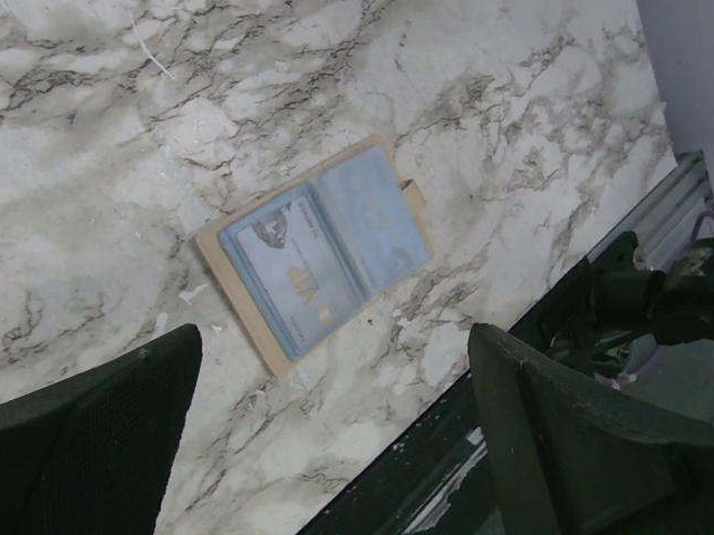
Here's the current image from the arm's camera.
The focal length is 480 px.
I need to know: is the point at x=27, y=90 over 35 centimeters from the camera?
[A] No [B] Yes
A
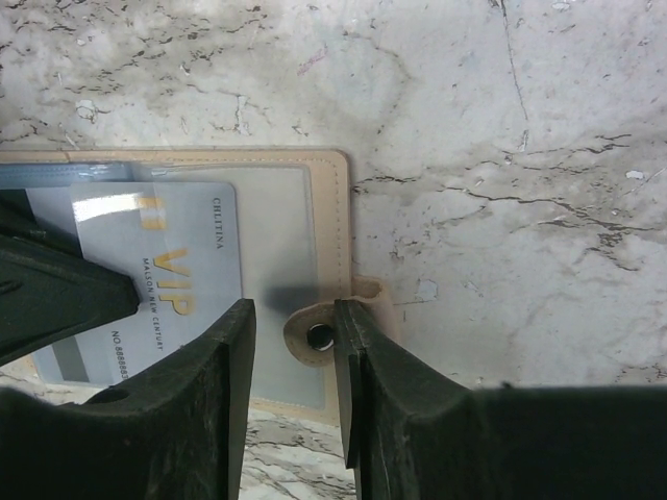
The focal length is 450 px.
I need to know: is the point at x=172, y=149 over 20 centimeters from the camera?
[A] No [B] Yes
A
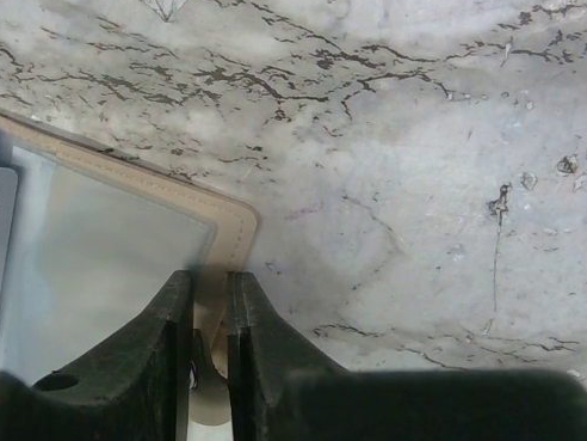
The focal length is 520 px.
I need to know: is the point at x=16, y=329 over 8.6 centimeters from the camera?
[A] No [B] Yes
B
